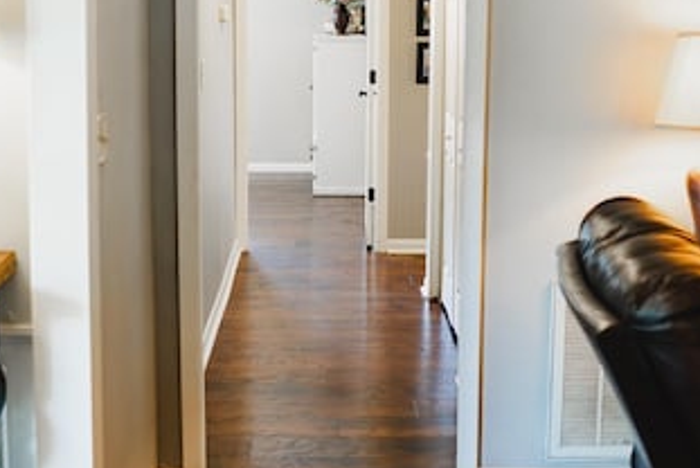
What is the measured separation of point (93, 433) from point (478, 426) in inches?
54.8

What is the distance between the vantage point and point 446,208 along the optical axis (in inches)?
192

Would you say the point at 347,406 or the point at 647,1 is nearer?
the point at 647,1

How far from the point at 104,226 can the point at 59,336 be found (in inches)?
11.3

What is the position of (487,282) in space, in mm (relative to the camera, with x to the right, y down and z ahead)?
(424, 146, 3063)

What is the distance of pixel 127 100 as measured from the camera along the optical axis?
251 centimetres

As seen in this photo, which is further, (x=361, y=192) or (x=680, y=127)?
(x=361, y=192)

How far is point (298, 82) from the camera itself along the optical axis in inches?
357

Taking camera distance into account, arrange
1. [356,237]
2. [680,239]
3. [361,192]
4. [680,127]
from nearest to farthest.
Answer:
1. [680,239]
2. [680,127]
3. [356,237]
4. [361,192]

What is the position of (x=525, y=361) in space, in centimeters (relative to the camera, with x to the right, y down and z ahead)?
(55, 39, 312)

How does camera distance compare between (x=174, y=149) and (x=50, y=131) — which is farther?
(x=174, y=149)

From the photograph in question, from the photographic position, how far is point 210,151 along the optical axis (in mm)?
4329

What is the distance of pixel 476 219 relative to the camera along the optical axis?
3021 millimetres

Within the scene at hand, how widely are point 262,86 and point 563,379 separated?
6.40m

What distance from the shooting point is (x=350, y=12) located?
25.6ft

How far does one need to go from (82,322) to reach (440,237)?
128 inches

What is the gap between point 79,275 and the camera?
205 centimetres

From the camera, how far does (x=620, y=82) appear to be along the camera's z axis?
2.95m

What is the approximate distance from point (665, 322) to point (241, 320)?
136 inches

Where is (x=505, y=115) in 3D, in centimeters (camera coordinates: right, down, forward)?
(47, -36, 296)

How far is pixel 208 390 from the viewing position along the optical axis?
3.94 m

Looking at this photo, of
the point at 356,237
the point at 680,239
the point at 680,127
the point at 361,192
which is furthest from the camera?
the point at 361,192

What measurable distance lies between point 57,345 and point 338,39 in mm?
5941
